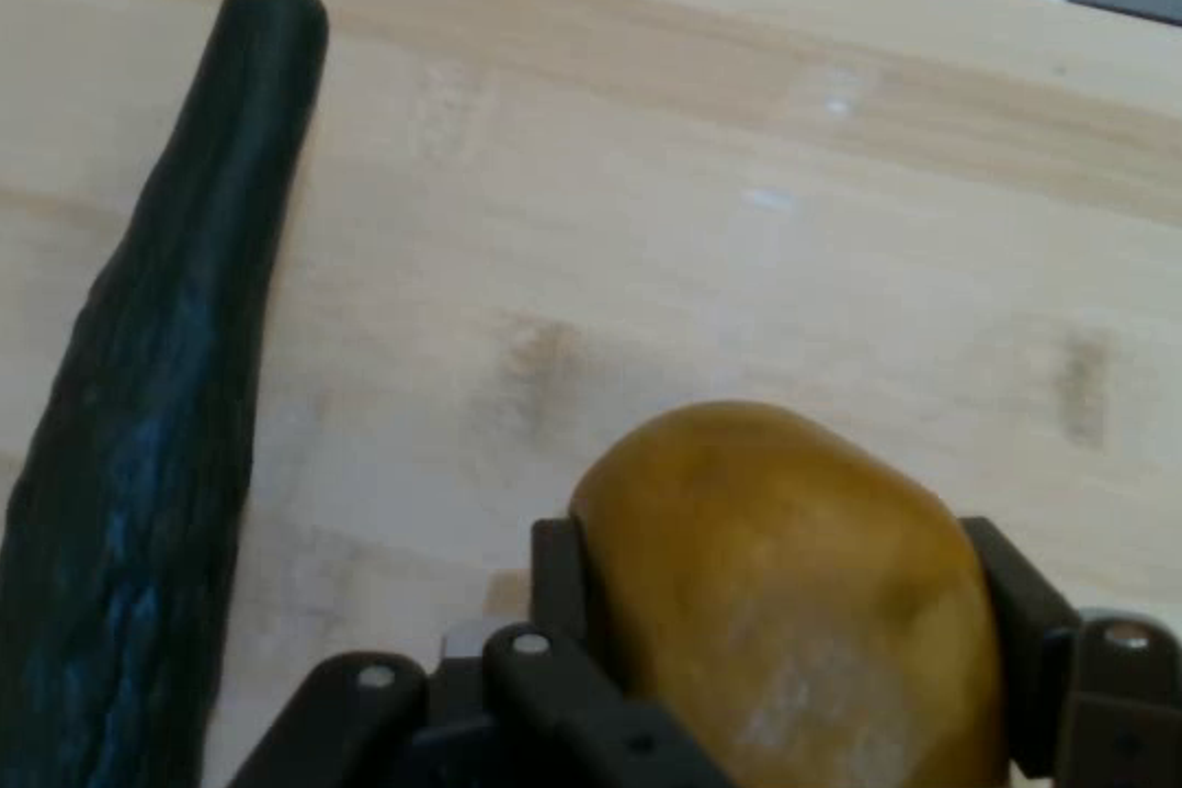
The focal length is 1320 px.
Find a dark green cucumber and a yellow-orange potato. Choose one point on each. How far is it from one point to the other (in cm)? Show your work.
Dark green cucumber: pixel (123, 488), depth ≈ 19.1 cm
Yellow-orange potato: pixel (790, 602), depth ≈ 14.8 cm
Gap in the image plane ≈ 8.7 cm
Depth gap = 19.1 − 14.8 = 4.3 cm
Distance = √(gap in the image plane² + depth gap²) = √(8.7² + 4.3²) = 9.7 cm
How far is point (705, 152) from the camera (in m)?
0.253
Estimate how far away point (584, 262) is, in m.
0.244
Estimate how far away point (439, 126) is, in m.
0.253
